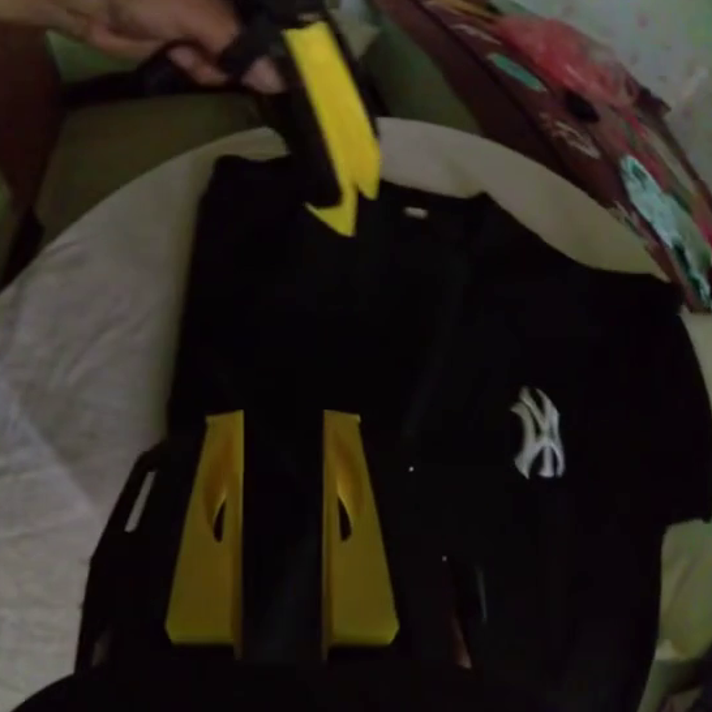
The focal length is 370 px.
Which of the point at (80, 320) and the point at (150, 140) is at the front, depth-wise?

The nearer one is the point at (80, 320).

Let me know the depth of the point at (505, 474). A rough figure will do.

Its depth is about 12 inches.

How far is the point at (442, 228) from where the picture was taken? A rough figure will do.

About 15 inches.

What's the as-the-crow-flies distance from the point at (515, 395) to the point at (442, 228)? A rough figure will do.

Just about 7 inches.

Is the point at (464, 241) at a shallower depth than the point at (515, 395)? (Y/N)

N

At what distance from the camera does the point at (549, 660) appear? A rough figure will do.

I'd say 10 inches.

